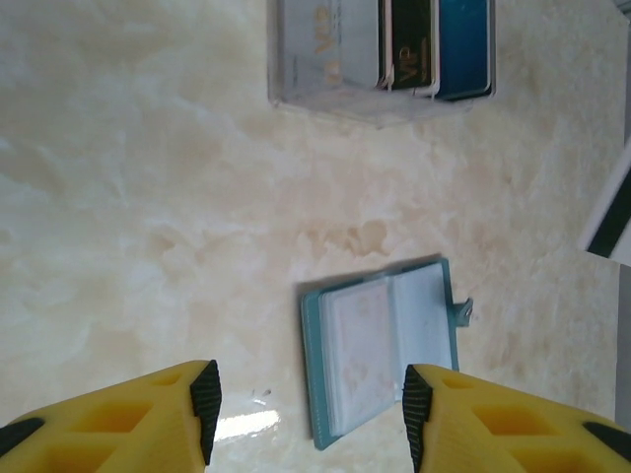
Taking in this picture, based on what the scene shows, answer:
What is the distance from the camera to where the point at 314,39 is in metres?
0.23

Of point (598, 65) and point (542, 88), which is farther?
point (598, 65)

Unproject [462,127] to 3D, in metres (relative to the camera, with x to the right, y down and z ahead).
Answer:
(0.144, -0.105, 0.361)

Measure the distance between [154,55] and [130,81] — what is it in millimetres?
19

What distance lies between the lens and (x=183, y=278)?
206 mm

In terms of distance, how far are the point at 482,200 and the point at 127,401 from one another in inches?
14.94

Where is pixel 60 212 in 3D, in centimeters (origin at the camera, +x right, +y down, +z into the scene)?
(-11.2, -1.2, 17.3)

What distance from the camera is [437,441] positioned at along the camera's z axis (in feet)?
0.23

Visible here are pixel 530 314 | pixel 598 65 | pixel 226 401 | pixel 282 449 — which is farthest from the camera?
pixel 598 65

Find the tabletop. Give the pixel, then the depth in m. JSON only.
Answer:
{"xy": [148, 246], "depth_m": 0.195}

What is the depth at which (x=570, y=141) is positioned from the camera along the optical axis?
512 millimetres

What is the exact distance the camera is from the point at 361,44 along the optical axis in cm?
21.6

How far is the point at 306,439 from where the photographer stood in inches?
10.00

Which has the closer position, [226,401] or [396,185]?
[226,401]

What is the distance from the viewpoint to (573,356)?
1.712 feet

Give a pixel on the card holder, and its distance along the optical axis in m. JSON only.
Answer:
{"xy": [385, 340], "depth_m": 0.281}

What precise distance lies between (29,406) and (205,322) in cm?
8.4

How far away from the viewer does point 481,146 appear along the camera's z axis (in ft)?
1.25

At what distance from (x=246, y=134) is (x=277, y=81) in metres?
0.04
